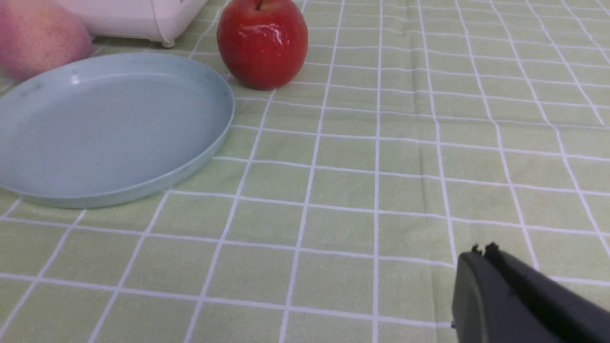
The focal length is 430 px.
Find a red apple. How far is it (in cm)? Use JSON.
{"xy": [262, 43], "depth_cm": 35.0}
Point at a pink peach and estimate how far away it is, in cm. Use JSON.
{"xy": [41, 35], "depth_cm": 35.6}
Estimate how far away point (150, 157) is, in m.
0.32
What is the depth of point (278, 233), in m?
0.27
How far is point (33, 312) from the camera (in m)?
0.23
